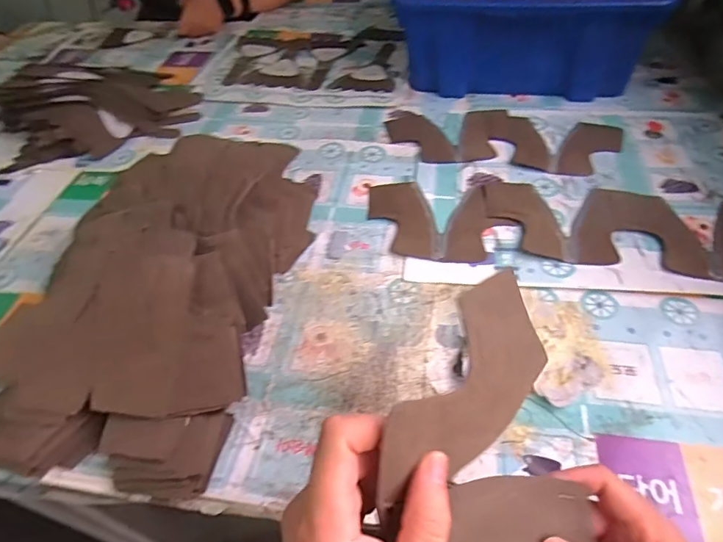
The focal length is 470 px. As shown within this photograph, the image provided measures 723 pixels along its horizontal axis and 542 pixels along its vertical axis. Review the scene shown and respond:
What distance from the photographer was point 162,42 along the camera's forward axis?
3.510 feet

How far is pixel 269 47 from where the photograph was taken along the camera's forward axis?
3.213 feet

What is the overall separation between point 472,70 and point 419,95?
0.107 m

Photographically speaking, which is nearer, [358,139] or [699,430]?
[699,430]

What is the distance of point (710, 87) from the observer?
0.716 metres

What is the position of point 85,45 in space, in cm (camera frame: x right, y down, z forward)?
(-60.0, -49.4, 108.5)

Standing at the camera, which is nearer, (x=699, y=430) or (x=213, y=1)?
(x=699, y=430)

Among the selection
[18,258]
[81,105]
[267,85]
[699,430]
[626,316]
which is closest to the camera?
[699,430]

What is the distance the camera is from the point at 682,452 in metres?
0.382

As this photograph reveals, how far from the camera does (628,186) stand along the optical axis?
602 millimetres

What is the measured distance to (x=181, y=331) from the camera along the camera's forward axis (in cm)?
43.8

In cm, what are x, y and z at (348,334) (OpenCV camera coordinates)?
(-1.2, 6.7, 50.3)

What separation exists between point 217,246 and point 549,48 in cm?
59.1

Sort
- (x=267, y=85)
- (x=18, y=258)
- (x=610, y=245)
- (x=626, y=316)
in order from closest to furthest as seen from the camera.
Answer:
1. (x=626, y=316)
2. (x=610, y=245)
3. (x=18, y=258)
4. (x=267, y=85)

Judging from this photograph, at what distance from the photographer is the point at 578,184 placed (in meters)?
0.622

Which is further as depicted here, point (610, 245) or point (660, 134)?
point (660, 134)

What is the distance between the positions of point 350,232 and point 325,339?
16.3cm

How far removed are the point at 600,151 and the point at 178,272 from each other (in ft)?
1.872

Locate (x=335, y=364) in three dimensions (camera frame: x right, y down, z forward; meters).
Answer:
(-0.025, 0.095, 0.482)

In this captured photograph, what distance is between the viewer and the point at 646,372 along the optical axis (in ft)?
1.419

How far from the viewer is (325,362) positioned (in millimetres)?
485

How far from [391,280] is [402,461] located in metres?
0.326

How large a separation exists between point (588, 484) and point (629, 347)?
0.710 feet
